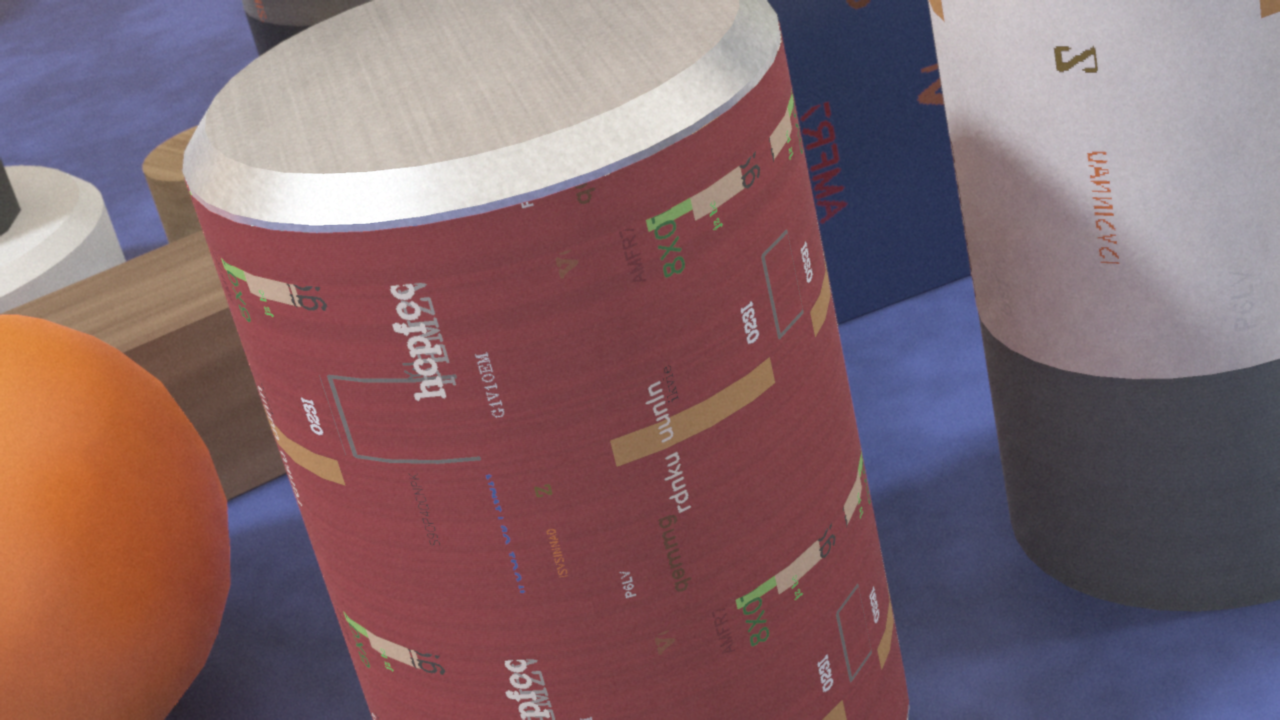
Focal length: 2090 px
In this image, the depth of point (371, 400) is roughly 9.3 inches.
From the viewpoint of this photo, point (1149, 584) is 12.0 inches away.
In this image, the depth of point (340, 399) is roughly 9.4 inches.
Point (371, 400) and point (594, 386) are 1.0 inches apart.
